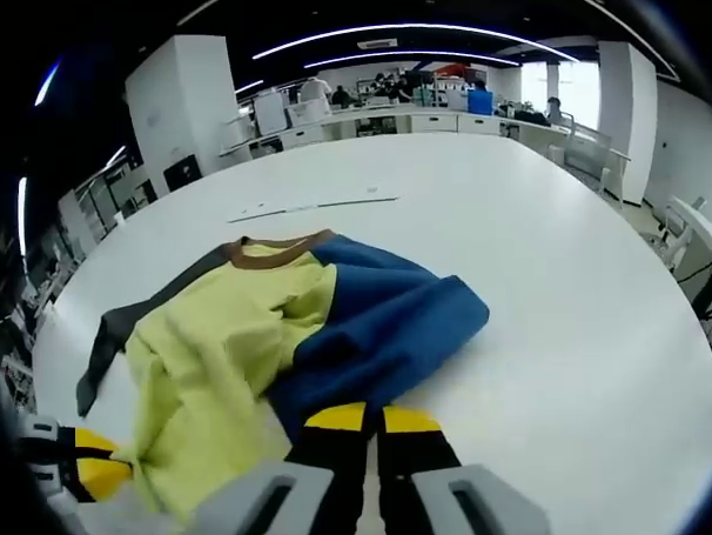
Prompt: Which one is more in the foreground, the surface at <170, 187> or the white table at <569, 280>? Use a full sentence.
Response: From the camera's viewpoint, the closer of the surface at <170, 187> and the white table at <569, 280> is the white table at <569, 280>.

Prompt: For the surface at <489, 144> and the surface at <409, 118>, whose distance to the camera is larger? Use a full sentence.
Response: Between the surface at <489, 144> and the surface at <409, 118>, the more distant from the lens is the surface at <409, 118>.

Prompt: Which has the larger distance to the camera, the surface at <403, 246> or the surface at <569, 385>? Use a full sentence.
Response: Comparing the surface at <569, 385> and the surface at <403, 246>, the more distant object is the surface at <403, 246>.

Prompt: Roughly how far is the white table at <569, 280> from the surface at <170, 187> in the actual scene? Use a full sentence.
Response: Measured point to point, the white table at <569, 280> and the surface at <170, 187> are 288.7 cm apart.

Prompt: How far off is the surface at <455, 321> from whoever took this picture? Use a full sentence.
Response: The distance between the lens and the surface at <455, 321> is 14.1 cm.

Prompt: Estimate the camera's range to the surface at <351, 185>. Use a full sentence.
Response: In this image, the depth of the surface at <351, 185> is roughly 42.7 cm.

